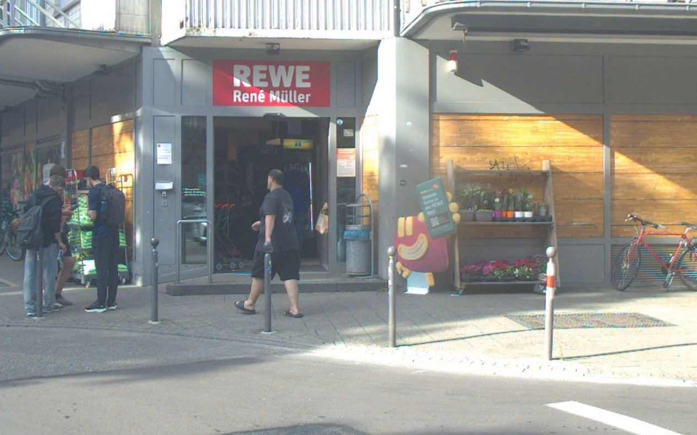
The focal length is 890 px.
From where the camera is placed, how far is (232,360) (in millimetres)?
8091

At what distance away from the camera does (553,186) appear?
41.7 feet

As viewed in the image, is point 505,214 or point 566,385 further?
point 505,214

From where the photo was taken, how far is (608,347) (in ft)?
27.7

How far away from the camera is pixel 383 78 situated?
1282 cm

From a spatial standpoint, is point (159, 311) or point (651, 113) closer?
point (159, 311)

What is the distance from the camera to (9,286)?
14001 mm

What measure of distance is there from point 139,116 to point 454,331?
21.5ft

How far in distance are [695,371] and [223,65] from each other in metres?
8.32

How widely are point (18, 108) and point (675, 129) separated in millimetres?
14895

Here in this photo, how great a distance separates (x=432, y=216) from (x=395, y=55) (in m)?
2.26

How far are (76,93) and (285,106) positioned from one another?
4.96 m

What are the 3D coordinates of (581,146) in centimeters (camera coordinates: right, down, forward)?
(344, -100, 1311)

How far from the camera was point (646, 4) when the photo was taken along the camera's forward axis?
43.1ft

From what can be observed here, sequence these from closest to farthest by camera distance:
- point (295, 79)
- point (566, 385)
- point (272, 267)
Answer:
1. point (566, 385)
2. point (272, 267)
3. point (295, 79)

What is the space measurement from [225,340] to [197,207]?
4.49m

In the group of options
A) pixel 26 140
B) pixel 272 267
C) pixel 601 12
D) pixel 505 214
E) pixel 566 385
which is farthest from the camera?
pixel 26 140

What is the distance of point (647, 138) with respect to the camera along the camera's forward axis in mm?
13040

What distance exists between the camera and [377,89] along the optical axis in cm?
1333

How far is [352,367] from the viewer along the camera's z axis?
7.85 metres

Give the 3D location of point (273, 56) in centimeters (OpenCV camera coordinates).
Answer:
(-115, -236, 1352)

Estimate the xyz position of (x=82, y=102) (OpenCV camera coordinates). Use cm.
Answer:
(-489, -201, 1610)

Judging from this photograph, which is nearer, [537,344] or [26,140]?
[537,344]
